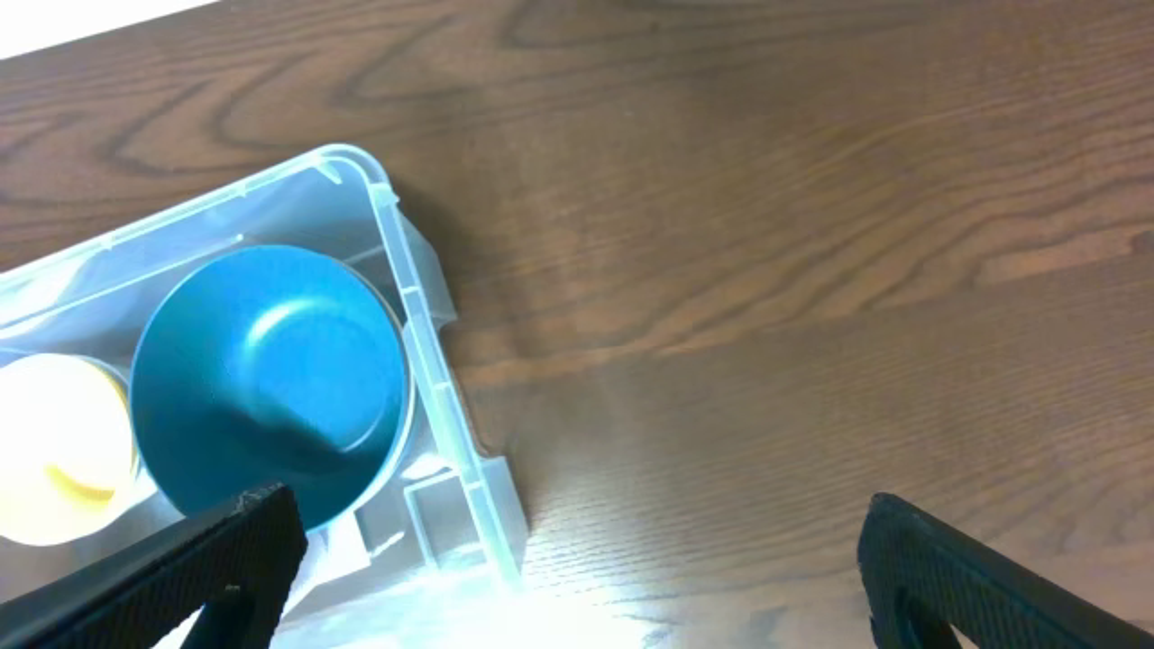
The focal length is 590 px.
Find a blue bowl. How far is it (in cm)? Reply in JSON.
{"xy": [271, 386], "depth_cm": 39.6}
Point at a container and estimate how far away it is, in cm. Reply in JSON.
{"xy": [435, 552], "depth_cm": 41.1}
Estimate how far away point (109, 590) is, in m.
0.065
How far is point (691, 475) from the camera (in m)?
0.401
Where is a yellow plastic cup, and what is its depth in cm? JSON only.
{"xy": [69, 460], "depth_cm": 38.7}
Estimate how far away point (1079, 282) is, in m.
0.386
